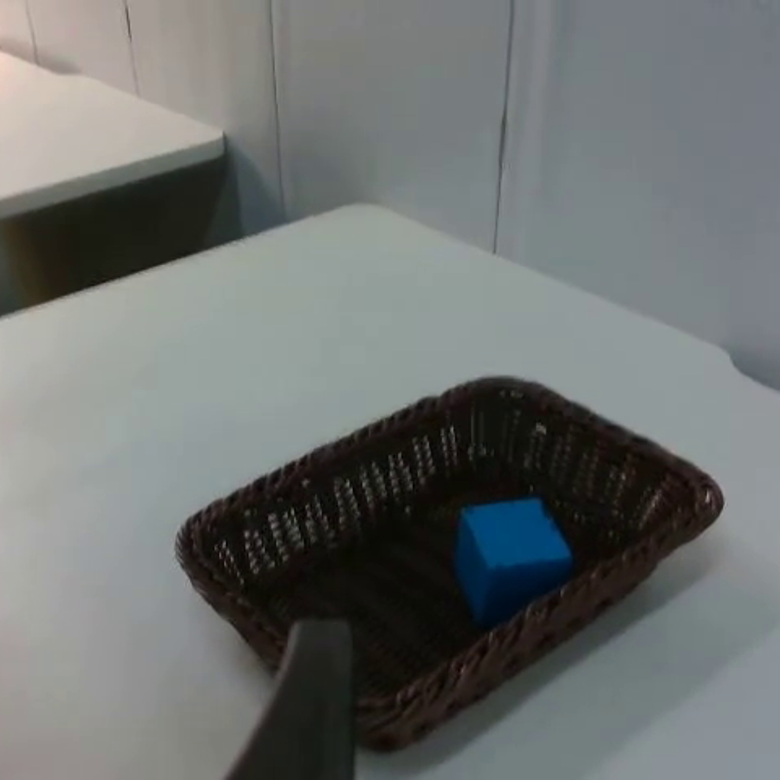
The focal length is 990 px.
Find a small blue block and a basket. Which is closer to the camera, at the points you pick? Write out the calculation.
Small blue block: at (512, 559), depth ~ 55.1 cm
Basket: at (340, 535), depth ~ 64.8 cm
Comparison: 55.1 < 64.8
Answer: small blue block
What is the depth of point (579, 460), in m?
0.664
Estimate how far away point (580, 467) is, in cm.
66.3
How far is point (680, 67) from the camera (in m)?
0.798
